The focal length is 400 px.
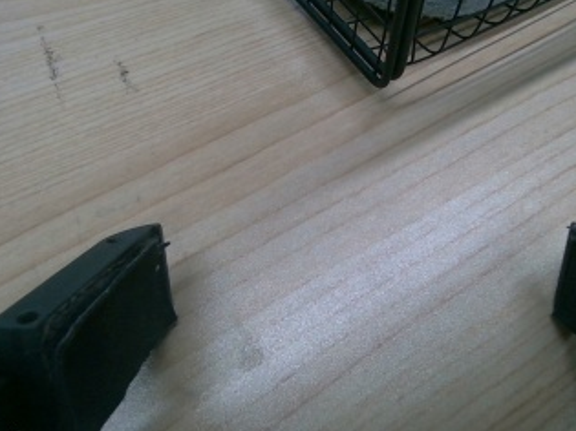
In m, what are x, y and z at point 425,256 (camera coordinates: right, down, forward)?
(0.036, 0.011, 0.100)

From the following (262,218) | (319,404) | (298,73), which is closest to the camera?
(319,404)

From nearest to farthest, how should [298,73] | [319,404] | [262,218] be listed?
1. [319,404]
2. [262,218]
3. [298,73]

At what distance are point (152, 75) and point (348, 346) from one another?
10.6cm

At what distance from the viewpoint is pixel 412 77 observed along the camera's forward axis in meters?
0.128

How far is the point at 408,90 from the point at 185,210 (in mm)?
79

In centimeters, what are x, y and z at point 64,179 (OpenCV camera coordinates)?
(-6.4, -1.0, 11.9)

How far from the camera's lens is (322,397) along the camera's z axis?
8.8 cm

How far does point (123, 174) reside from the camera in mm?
119

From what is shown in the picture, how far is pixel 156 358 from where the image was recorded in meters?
0.095

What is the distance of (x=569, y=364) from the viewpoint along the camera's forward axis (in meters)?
0.086

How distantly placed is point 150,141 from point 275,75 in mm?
45

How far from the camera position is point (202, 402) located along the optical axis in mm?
90

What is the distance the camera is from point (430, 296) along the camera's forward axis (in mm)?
96

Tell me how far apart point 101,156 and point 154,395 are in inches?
2.78

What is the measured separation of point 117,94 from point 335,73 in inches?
2.80

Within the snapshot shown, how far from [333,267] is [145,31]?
0.361ft

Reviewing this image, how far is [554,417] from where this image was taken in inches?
3.22

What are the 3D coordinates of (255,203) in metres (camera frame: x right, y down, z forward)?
(-0.009, -0.003, 0.111)

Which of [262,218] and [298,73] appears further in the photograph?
[298,73]

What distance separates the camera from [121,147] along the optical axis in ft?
0.404

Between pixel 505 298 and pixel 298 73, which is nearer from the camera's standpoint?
pixel 505 298
